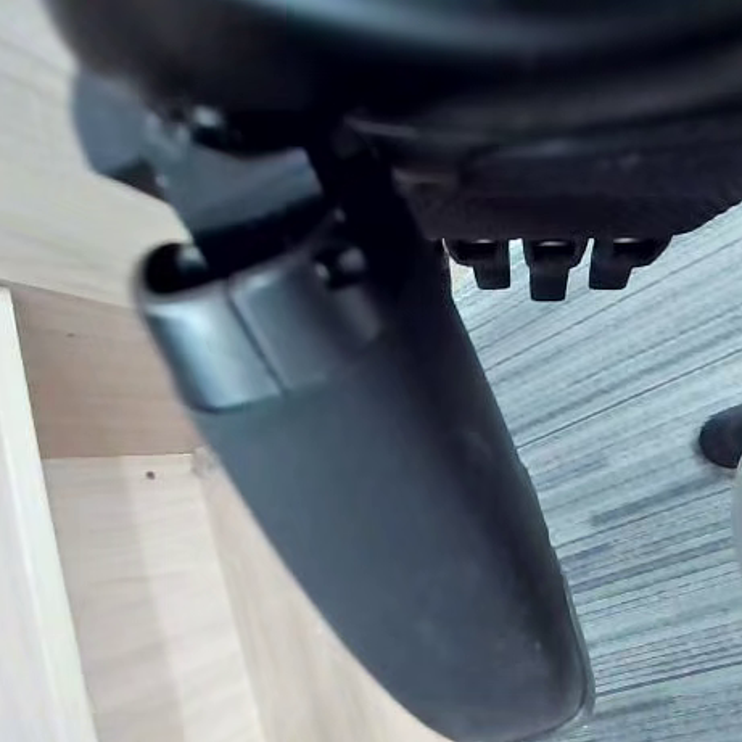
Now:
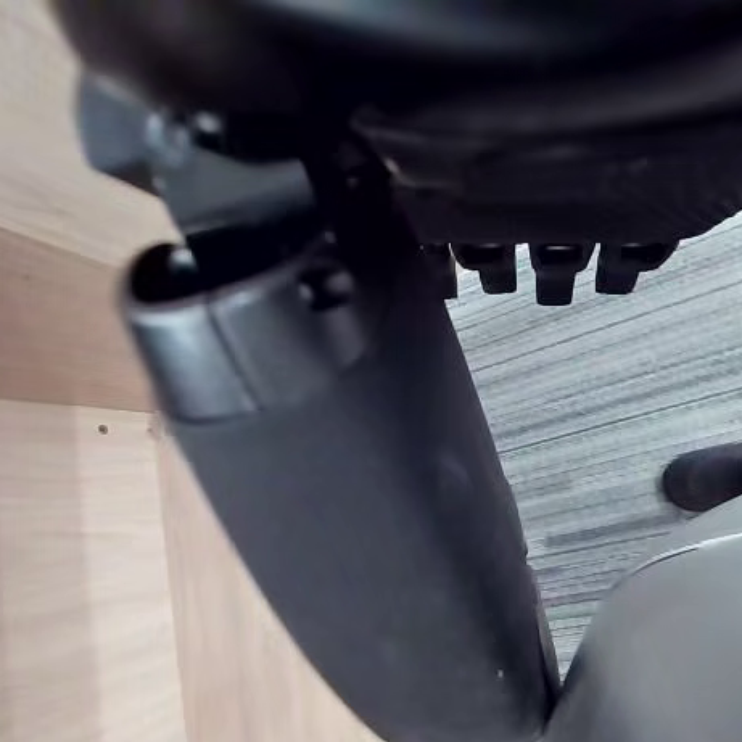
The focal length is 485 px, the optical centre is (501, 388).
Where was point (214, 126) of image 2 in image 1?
on the gripper
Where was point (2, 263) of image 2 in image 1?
[41, 321]
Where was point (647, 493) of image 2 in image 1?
[685, 458]
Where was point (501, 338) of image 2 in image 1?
[515, 330]
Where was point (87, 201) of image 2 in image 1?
[115, 250]
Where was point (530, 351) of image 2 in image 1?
[547, 338]
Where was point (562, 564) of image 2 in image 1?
[610, 540]
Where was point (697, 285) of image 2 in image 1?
[703, 246]
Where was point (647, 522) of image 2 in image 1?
[689, 486]
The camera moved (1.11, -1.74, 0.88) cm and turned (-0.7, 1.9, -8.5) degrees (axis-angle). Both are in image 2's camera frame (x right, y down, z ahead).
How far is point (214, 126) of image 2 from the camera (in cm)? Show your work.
Same point in image 1: it moves with the camera, so can't triangulate
Depth ≈ 4.3 cm
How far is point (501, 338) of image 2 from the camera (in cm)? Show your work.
Same point in image 1: (515, 330)
Lens distortion: small
With the camera's turn undone = (515, 330) rotated by (0.7, -1.9, 8.5) degrees = (508, 326)
Disparity in y = 326 − 338 = -12 px
Pixels from centre = 326 − 388 = -62 px
Depth = (focal length × move down − pixels from centre × move ahead) ÷ disparity = (485 × (-1.74) − (-62) × 0.88) ÷ (-12) = (-843.9 − (-54.56)) ÷ (-12) = -789.34 ÷ (-12) = 65.8 cm
